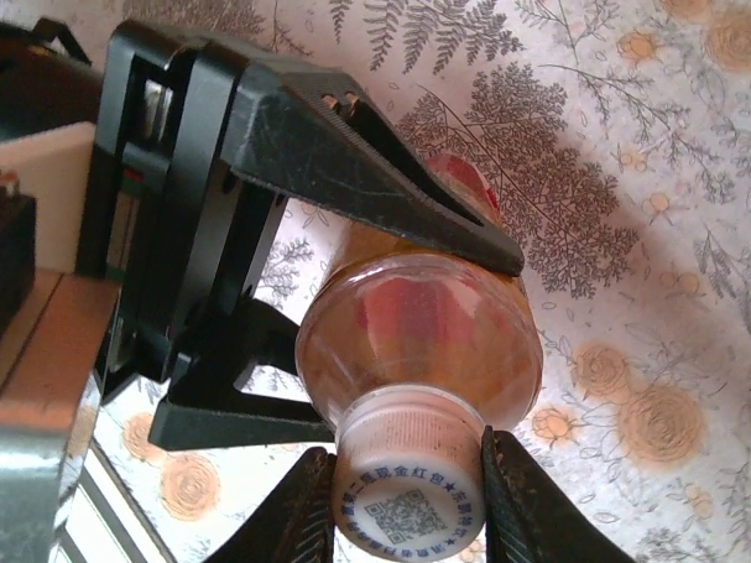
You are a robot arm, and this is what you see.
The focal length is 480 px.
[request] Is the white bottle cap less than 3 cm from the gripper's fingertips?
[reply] Yes.
